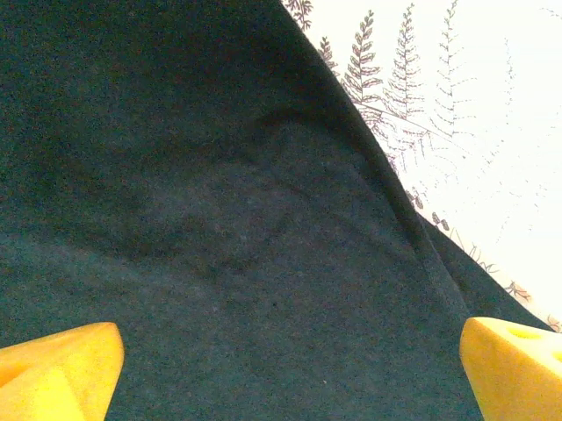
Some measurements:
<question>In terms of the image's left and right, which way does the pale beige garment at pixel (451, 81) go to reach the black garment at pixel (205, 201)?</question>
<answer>left</answer>
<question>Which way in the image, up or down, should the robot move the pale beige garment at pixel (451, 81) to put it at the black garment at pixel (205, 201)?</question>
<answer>down</answer>
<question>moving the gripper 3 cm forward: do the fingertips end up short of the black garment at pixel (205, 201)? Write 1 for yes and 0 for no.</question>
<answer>1</answer>
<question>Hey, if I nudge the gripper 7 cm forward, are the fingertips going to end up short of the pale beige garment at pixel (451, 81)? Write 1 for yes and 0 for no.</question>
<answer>1</answer>
